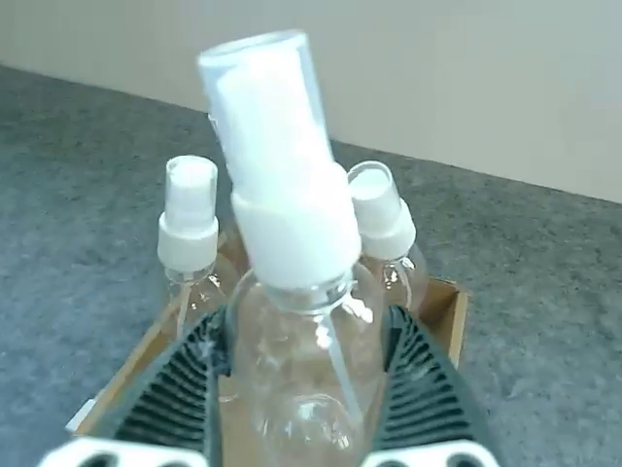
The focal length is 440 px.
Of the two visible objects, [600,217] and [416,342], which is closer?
[416,342]

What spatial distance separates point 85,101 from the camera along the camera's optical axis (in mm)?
469

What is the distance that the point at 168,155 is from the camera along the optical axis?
15.91 inches

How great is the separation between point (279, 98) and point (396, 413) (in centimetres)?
6.4

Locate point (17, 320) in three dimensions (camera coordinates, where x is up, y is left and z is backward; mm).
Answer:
(-56, 196, -283)

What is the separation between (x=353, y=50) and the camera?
1.173 ft

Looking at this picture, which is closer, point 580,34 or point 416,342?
point 416,342

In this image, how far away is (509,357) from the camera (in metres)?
0.27

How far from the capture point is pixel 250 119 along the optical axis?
7.3 centimetres

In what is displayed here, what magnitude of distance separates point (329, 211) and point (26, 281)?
305 mm

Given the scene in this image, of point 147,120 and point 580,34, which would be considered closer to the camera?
point 580,34

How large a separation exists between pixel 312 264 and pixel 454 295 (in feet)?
0.60

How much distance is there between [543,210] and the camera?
354mm

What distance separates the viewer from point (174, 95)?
0.46 metres

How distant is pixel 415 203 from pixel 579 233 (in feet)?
0.41

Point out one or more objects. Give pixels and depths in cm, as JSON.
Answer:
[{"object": "capped bottle", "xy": [293, 291], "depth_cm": 9.4}]

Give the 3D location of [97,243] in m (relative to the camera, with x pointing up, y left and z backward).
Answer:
(-0.007, 0.168, -0.329)

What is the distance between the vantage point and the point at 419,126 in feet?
1.25
